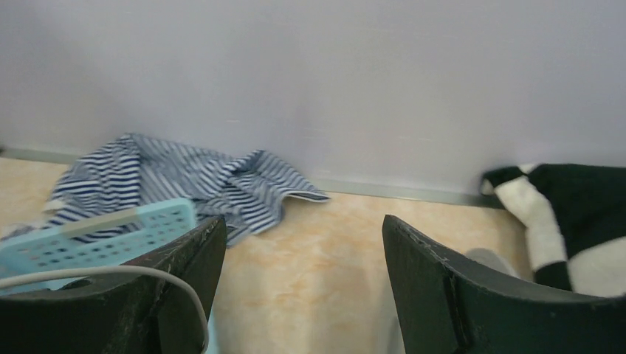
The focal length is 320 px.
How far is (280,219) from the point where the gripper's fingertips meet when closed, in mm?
323

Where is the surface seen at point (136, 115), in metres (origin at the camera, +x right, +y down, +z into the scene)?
(-0.269, -0.097, 0.481)

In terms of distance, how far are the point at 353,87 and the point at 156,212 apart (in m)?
0.286

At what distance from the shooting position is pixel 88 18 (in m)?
0.373

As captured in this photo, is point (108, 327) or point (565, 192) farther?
point (565, 192)

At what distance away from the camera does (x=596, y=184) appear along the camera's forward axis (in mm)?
353

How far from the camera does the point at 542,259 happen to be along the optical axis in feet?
1.222

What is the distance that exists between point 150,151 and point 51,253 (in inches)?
7.57

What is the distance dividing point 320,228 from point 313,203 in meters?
0.045

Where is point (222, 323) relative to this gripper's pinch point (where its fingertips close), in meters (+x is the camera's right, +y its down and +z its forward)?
(-0.103, 0.149, 0.224)

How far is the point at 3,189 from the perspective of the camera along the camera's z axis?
485 mm

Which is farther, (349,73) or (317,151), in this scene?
(317,151)

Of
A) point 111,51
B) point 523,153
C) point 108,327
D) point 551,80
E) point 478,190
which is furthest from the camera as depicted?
point 478,190

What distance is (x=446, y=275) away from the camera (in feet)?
0.274

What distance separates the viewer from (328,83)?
408 mm

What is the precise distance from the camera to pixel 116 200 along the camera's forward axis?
0.449 metres

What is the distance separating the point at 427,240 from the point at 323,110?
1.150ft

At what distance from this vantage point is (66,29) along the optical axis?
38.7 centimetres

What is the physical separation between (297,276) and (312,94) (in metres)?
0.239

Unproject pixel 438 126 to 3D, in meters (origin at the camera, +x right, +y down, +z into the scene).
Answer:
(0.173, -0.073, 0.440)

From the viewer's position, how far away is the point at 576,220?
0.356 metres

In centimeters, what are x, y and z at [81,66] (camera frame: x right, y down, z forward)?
(-31.3, -15.2, 42.6)

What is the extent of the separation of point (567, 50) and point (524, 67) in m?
0.041

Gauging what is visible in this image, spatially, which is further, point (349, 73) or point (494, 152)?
point (494, 152)

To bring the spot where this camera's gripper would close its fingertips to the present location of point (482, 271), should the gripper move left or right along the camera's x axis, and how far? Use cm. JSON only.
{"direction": "right", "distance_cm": 4.9}

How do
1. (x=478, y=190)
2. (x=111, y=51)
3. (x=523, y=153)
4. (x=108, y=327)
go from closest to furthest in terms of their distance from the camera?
(x=108, y=327) < (x=111, y=51) < (x=523, y=153) < (x=478, y=190)

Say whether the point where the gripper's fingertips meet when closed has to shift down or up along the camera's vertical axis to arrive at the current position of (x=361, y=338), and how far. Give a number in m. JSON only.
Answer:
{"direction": "down", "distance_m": 0.164}
